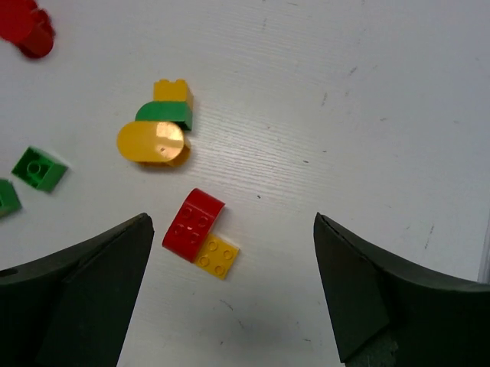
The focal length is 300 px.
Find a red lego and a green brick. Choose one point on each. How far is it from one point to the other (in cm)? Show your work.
Red lego: at (189, 228), depth ≈ 25.9 cm
Green brick: at (40, 170), depth ≈ 28.5 cm
Gap across the image ≈ 15.8 cm
Depth gap = 28.5 - 25.9 = 2.6 cm
Total distance = √(gap across the image² + depth gap²) = √(15.8² + 2.6²) = 16.0 cm
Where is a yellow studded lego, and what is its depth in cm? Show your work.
Position in the image: (217, 255)
Edge pixels: (208, 271), (224, 242)
Apparent span = √((224 - 208)² + (271 - 242)²) = 33 px
Physical span ≈ 3.1 cm
Distance = focal length · physical span / apparent span = 300 · 3.1 / 33 = 28.2 cm
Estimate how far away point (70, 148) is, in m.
0.309
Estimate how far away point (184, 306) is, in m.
0.291
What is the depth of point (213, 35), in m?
0.319
